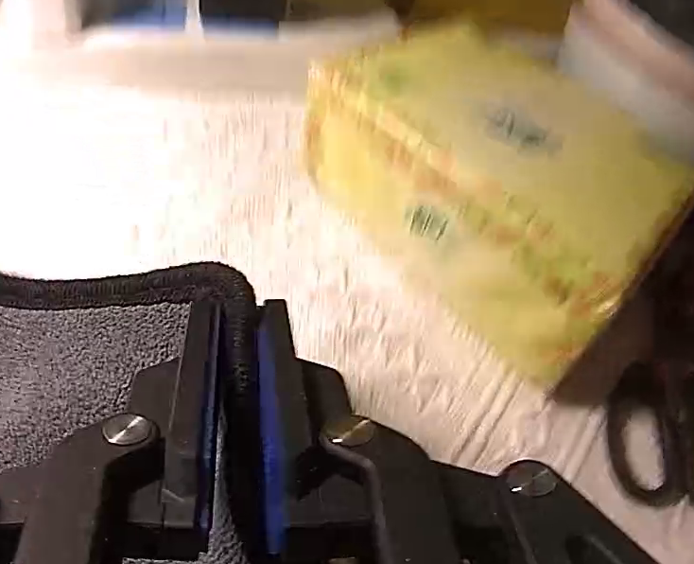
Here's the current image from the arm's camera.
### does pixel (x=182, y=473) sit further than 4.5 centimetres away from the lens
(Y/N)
Y

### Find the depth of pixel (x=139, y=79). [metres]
Maybe 0.223 metres.

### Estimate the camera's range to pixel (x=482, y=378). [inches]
Maybe 6.8 inches.

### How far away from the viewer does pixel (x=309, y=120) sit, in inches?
Close to 7.5 inches.

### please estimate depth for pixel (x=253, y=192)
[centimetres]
Roughly 20.2 centimetres.

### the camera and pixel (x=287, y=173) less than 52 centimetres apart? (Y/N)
Y

